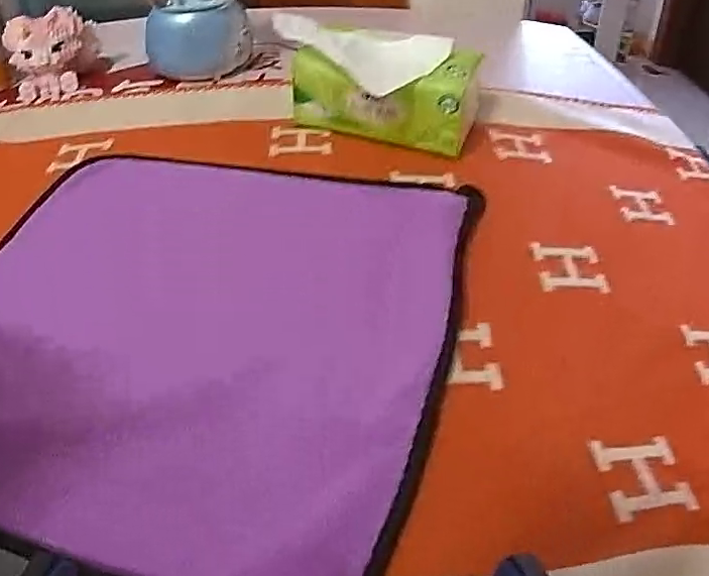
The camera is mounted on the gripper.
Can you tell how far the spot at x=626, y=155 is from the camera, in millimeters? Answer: Roughly 495 millimeters.
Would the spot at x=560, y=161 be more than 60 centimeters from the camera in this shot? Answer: no
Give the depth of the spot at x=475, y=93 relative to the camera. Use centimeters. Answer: Maybe 46.5 centimeters.
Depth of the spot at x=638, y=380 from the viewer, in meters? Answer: 0.310 meters from the camera.
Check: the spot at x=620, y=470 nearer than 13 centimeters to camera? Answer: no
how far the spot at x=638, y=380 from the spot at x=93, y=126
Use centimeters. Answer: It comes to 45.6 centimeters.
